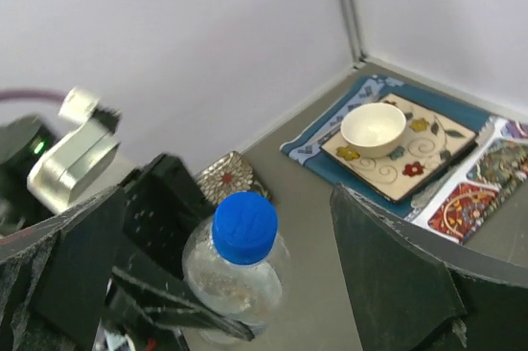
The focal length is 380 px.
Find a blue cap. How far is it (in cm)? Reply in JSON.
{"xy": [244, 224], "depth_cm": 17.2}
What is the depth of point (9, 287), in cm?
7.1
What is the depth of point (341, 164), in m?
0.744
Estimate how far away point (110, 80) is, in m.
0.742
